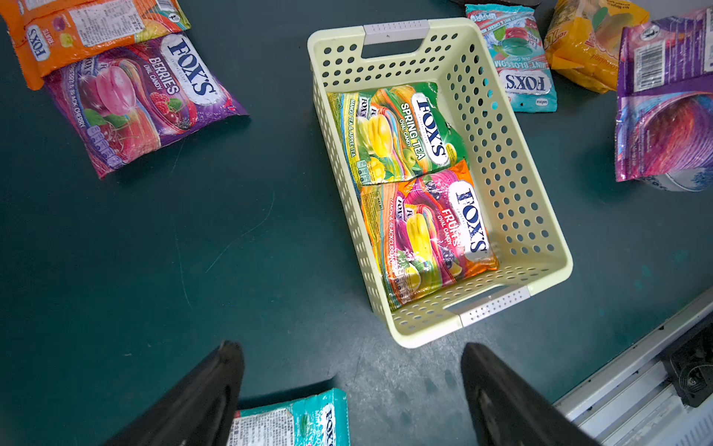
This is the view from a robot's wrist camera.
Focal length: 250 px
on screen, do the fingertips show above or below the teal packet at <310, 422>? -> Above.
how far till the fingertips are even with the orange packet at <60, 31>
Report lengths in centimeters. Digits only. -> 24.1
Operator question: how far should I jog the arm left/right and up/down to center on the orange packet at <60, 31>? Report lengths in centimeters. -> 29.5 left / 13.0 up
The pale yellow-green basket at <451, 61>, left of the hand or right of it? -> right
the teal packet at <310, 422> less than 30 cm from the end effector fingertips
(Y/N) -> Y.
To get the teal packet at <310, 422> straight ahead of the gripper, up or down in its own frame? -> down
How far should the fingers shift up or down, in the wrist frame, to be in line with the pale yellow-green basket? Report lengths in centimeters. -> 11.0 up
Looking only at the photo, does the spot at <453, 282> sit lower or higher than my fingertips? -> Higher.
